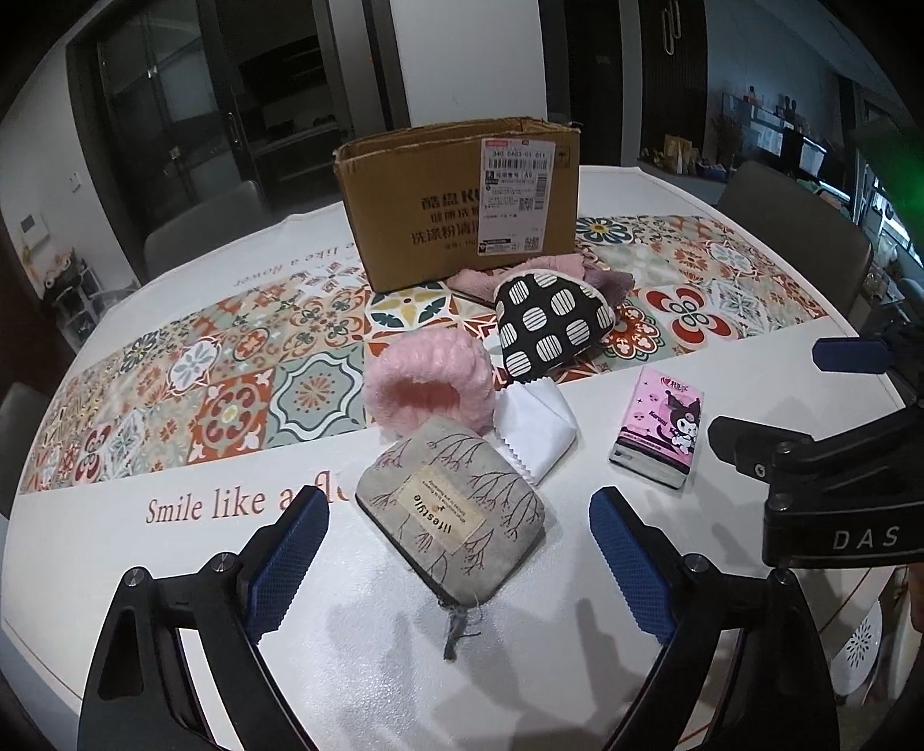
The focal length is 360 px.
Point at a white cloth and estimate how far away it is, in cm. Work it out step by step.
Position in the image: (534, 420)
Edge pixels: (500, 391), (563, 453)
Apparent size = sqrt((563 - 500)^2 + (453 - 391)^2) = 88 px
Real size ≈ 5.6 cm
Depth = focal length * real size / apparent size = 360 * 5.6 / 88 = 22.9 cm
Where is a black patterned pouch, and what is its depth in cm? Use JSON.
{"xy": [550, 313], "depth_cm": 24.2}
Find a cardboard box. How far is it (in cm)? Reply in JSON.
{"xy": [412, 196], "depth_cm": 28.4}
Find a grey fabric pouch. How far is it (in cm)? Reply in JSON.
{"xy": [460, 515], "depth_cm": 18.2}
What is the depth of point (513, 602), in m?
0.164
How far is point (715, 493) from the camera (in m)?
0.182
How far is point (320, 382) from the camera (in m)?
0.287
